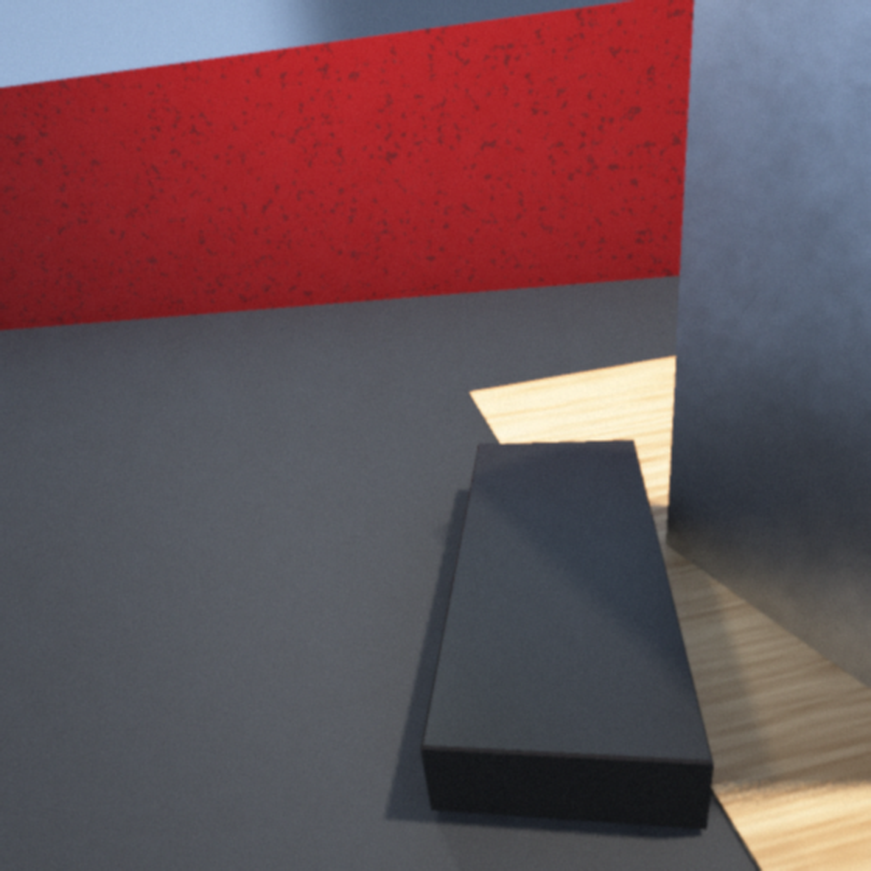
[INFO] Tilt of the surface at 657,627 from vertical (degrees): 90°
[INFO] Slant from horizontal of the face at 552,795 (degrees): 90°
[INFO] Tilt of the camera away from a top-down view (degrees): 64°
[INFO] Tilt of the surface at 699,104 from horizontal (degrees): 90°
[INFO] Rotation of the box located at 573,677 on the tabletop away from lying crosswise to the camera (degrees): 82°
